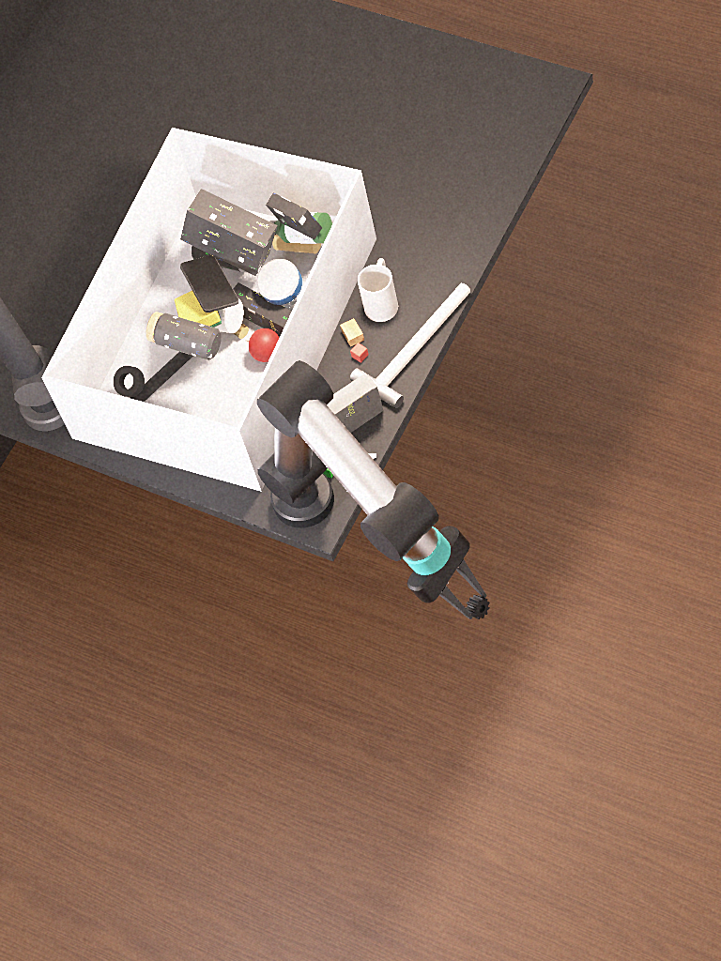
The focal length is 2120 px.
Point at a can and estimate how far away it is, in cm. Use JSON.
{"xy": [279, 282], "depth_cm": 407.9}
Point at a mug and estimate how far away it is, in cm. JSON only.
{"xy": [377, 292], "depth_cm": 403.0}
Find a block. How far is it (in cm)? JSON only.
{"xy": [352, 332], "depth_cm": 408.3}
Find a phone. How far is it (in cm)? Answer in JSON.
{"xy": [209, 283], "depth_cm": 402.5}
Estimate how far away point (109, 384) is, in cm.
412.7
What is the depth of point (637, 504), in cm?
484.1
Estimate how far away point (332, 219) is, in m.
4.200
